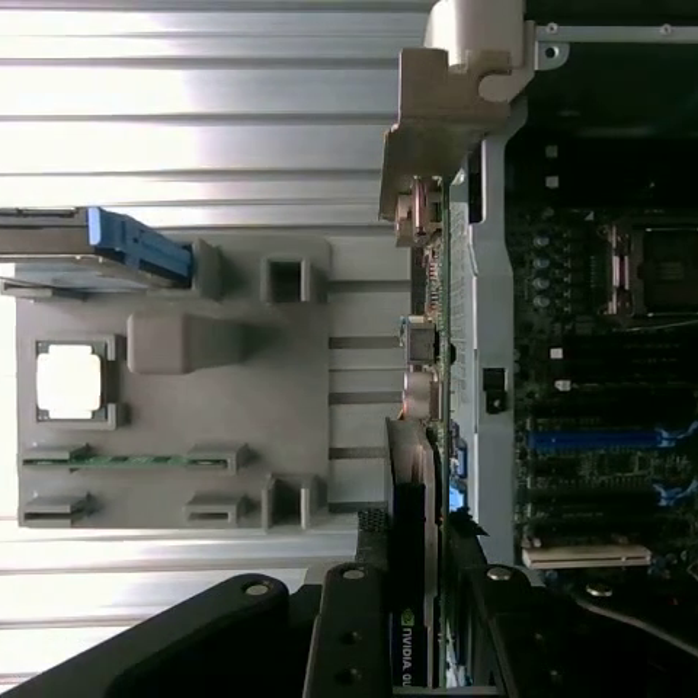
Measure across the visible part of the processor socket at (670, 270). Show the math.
Actual size ≈ 7.1 cm
Endpoints: (668, 219), (672, 321)
Size in pixels = √((672 − 668)² + (321 − 219)²) = 102 px
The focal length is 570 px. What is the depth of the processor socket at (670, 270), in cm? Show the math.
Distance = focal length × actual size ÷ size in pixels = 570 × 7.1 ÷ 102 = 39.7 cm
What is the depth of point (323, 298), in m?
0.410
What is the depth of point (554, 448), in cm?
39.9
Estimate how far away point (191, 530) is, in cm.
41.4
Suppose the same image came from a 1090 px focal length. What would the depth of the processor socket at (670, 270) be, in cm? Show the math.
Distance = focal length × actual size ÷ size in pixels = 1090 × 7.1 ÷ 102 = 75.9 cm
